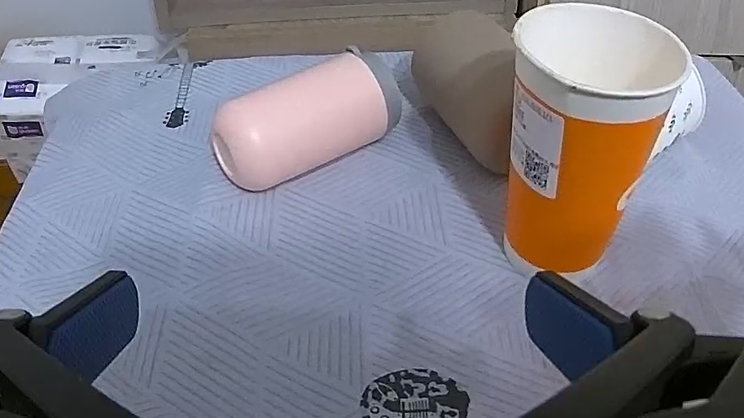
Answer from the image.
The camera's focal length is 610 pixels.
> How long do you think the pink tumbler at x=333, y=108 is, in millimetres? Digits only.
122
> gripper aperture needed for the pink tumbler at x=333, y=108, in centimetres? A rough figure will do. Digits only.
6
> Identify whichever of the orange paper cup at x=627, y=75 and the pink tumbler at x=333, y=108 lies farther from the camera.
pink tumbler
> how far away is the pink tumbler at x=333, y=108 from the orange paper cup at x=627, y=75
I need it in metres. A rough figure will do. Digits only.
0.18
